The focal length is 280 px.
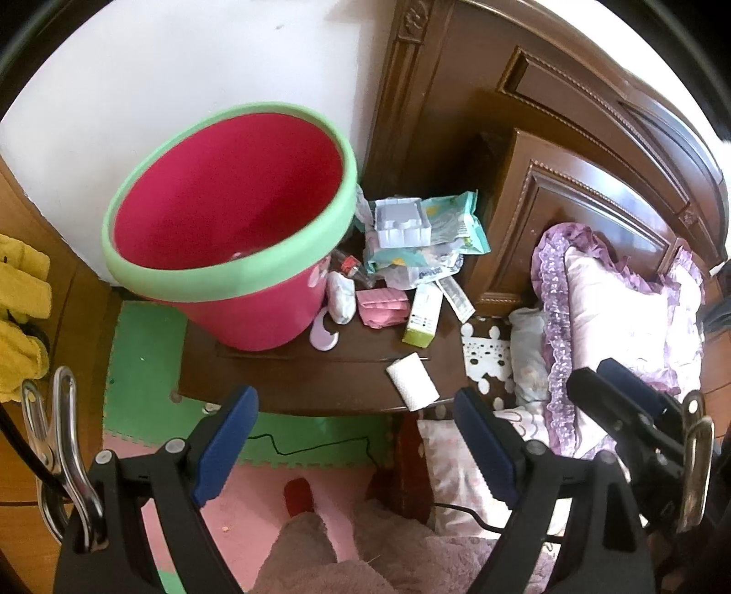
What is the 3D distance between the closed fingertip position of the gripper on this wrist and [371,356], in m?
0.301

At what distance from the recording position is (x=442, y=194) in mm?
570

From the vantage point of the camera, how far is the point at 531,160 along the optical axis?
0.337 meters

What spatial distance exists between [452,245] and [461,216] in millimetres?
60

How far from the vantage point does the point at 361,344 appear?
1.424 feet

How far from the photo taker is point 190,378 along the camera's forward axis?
1.204 feet

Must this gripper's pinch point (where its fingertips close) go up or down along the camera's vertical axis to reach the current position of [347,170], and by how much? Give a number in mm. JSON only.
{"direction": "up", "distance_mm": 158}

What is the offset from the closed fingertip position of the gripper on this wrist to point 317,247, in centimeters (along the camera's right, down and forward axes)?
(-2.9, -8.0, 6.3)

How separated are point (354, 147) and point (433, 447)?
1.964ft

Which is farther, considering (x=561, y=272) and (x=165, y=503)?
(x=561, y=272)

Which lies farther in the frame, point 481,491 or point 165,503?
point 481,491

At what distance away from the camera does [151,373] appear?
81.4cm

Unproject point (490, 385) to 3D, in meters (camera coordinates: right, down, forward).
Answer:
(0.259, 0.146, 0.496)

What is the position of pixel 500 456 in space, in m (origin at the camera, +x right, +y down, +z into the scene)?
(0.049, 0.049, 0.078)

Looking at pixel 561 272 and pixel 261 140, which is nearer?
pixel 261 140

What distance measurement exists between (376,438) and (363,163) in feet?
2.630

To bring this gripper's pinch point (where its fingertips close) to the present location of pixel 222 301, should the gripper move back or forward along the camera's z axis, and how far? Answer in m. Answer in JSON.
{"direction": "forward", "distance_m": 0.046}

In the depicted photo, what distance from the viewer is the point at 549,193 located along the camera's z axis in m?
0.367

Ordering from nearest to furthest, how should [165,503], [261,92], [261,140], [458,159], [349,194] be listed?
[165,503]
[349,194]
[261,140]
[261,92]
[458,159]

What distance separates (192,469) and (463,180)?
0.604 meters

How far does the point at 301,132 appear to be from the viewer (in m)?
0.269

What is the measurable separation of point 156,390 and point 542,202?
1.224 meters

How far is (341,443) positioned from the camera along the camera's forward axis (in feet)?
2.745

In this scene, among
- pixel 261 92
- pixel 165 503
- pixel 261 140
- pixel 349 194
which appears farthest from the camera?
pixel 261 92

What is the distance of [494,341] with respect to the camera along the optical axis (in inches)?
21.17

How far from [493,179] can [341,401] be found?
1.433 ft

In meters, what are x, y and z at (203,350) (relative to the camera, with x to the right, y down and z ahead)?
(-0.242, 0.061, 0.388)
